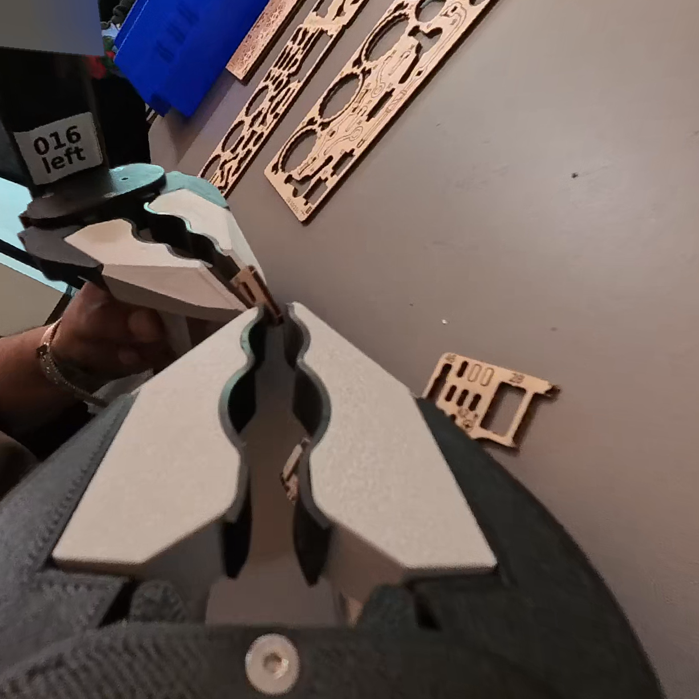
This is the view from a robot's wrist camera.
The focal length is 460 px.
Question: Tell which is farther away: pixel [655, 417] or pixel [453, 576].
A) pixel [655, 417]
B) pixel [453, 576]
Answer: A

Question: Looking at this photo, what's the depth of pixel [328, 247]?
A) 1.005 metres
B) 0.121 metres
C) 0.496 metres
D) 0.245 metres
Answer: D

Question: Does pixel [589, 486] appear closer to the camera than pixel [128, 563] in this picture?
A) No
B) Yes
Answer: A

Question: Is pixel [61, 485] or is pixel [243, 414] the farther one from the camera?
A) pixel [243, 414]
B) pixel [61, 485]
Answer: A

